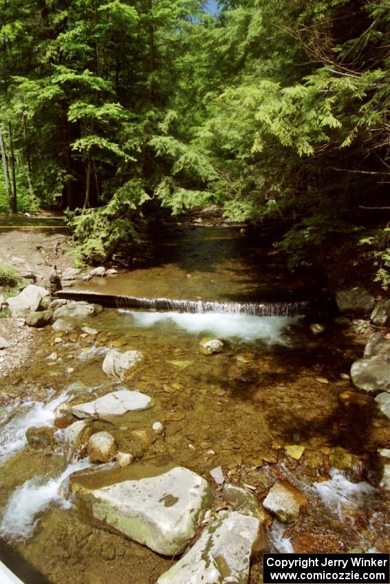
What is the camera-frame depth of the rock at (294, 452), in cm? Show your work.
Opposite edges: (284, 448), (305, 448)
Actual size across the view ≈ 30.2 cm
Apparent size = 305 - 284 = 21 px
Focal length ≈ 290 px
Distance from the camera = focal length · actual size / apparent size = 290 · 30.2 / 21 = 417.0 cm
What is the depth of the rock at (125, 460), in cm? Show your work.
Opposite edges: (115, 457), (133, 457)
Actual size across the view ≈ 25.4 cm
Apparent size = 133 - 115 = 18 px
Distance from the camera = focal length · actual size / apparent size = 290 · 25.4 / 18 = 409.2 cm
